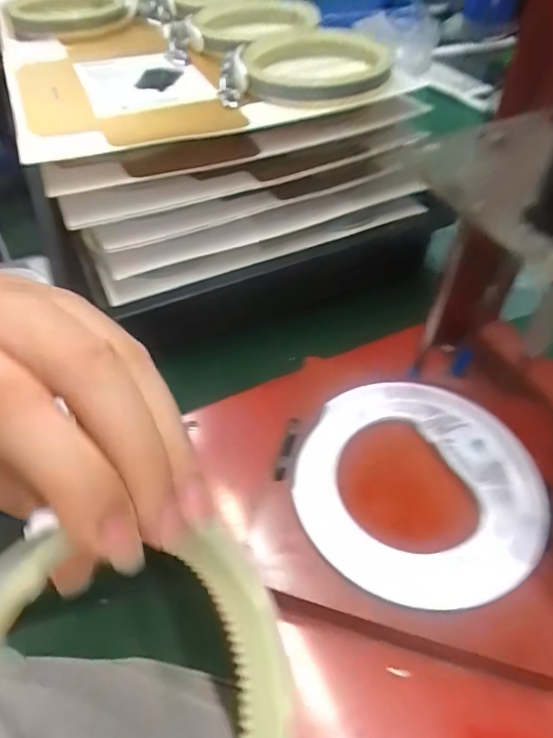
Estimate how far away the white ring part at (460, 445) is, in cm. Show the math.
Endpoints: (291, 495), (548, 495)
Physical size ≈ 14.6 cm
Size in the image = 548 − 291 = 257 px
Focal length ≈ 480 px
Distance from the camera = focal length × physical size / size in the image = 480 × 14.6 / 257 = 27.3 cm
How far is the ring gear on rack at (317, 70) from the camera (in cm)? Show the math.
Endpoints: (246, 75), (390, 55)
Physical size ≈ 12.6 cm
Size in the image = √((390 − 246)² + (75 − 55)²) = 145 px
Distance from the camera = focal length × physical size / size in the image = 480 × 12.6 / 145 = 41.7 cm
